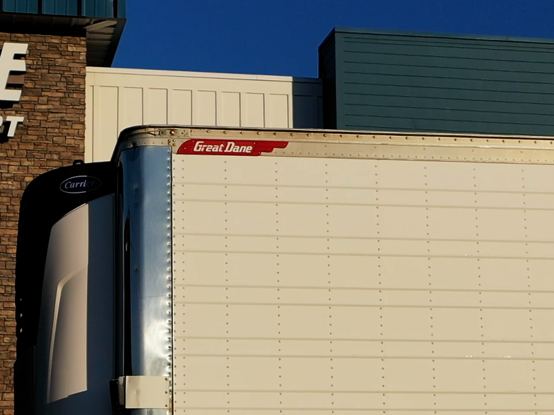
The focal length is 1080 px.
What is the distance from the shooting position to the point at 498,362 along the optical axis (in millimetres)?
6375

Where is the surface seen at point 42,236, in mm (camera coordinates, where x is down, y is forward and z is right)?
(176, 6693, -1482)

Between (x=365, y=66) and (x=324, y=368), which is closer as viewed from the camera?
(x=324, y=368)

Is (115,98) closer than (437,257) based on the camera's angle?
No

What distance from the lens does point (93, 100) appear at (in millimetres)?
14577

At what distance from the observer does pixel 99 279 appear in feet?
20.6

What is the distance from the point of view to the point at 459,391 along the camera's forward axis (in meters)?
6.28

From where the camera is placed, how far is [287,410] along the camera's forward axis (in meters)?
6.01

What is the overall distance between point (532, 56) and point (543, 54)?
0.17 meters

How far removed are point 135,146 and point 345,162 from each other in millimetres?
1245

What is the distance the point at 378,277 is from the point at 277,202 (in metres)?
0.73

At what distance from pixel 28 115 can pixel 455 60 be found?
6.09 meters

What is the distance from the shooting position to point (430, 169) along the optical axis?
262 inches

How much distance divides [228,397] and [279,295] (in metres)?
0.66

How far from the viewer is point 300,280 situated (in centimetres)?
625

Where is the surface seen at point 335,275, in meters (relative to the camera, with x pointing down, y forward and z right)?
(0.39, 6.30, 0.33)

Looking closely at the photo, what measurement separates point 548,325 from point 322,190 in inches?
60.3

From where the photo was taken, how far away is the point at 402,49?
15.6 metres

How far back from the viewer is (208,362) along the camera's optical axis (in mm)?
5975

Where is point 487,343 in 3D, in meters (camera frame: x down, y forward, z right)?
(0.79, 6.39, 1.20)

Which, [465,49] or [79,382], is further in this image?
[465,49]
